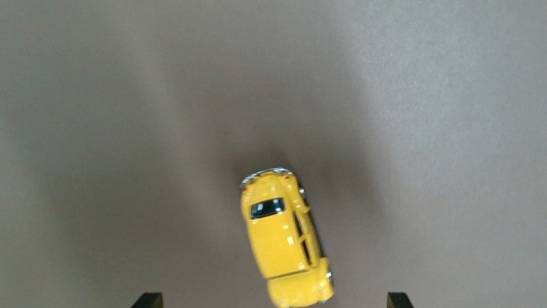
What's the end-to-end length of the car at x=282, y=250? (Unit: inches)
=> 4.1 inches
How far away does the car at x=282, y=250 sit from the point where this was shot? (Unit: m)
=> 0.262 meters
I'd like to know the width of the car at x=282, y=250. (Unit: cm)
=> 4.7 centimeters
